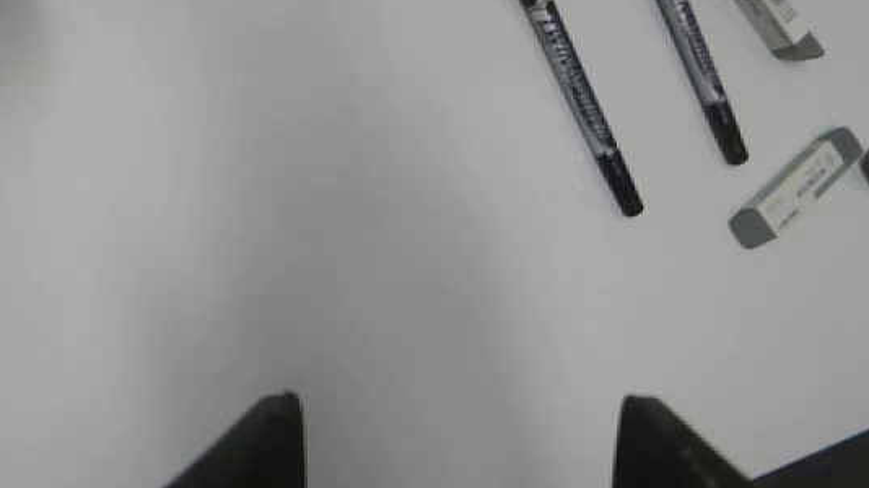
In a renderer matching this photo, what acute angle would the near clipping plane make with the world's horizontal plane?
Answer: 16 degrees
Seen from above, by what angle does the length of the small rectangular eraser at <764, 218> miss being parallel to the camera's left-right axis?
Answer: 40 degrees
